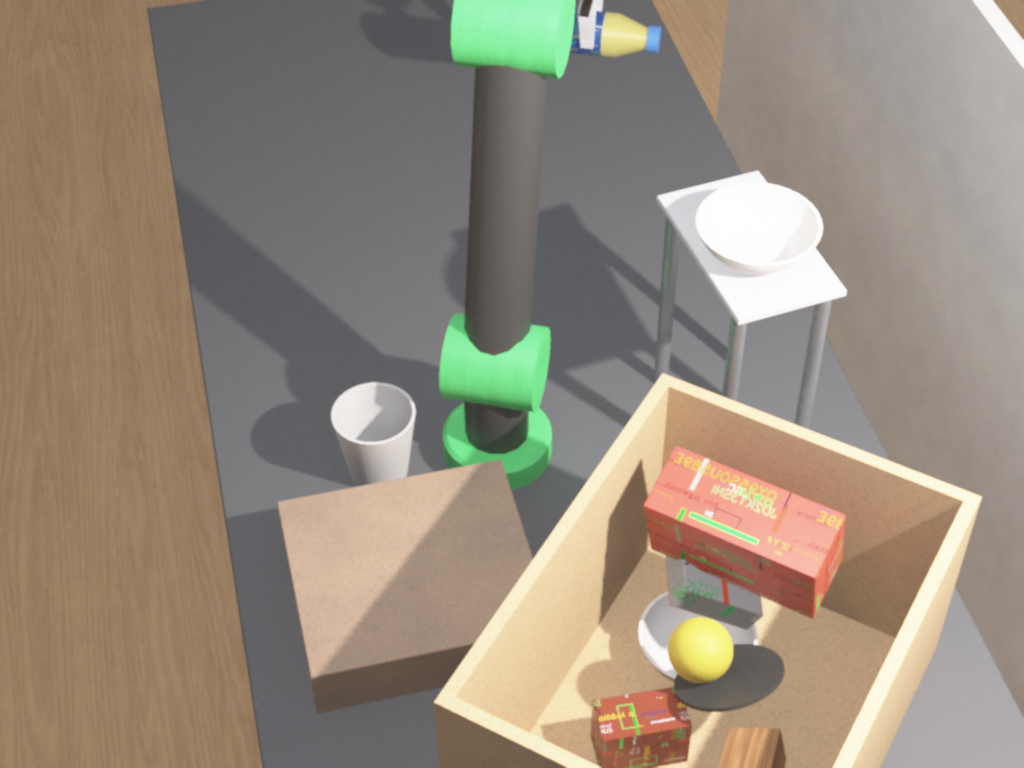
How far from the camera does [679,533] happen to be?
1479 millimetres

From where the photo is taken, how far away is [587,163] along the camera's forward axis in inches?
82.08

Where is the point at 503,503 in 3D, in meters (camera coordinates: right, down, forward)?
(-0.008, 0.116, 1.633)

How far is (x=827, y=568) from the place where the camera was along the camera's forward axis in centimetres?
145.3

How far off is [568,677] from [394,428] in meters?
0.333

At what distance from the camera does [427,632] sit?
1.530 metres

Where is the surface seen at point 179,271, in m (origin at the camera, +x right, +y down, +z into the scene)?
(-0.609, -0.206, 3.085)

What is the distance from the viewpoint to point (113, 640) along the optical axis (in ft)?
8.280

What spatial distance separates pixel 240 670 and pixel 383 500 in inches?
37.14

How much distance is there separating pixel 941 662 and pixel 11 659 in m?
1.481

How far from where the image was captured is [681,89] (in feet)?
7.176

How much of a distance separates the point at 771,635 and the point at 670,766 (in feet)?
0.573

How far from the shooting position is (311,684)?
1546mm

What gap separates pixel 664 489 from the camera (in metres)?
1.469

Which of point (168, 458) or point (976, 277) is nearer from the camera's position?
point (976, 277)

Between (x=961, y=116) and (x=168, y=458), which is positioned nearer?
(x=961, y=116)
